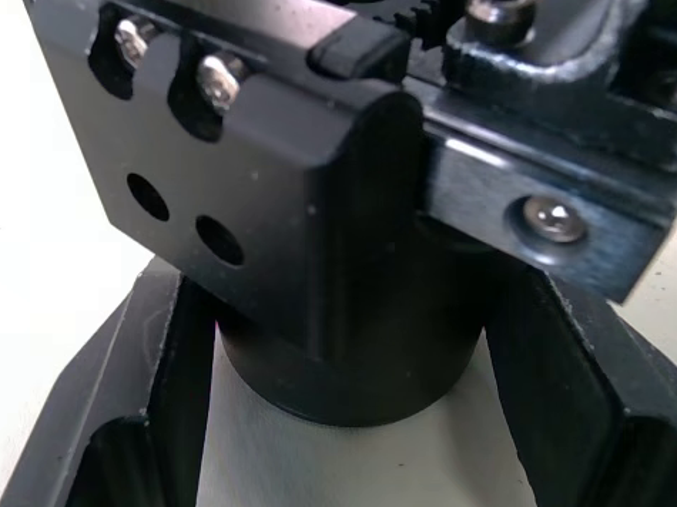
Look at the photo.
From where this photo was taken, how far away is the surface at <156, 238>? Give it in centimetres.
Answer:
about 6.1 cm
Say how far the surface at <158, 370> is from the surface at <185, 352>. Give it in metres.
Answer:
about 0.007 m
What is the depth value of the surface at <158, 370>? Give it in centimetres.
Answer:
about 6.1 cm
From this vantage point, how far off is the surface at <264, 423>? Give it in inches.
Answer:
about 3.6 in
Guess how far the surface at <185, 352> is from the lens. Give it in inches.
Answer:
about 2.6 in
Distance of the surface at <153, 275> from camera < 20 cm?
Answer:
yes
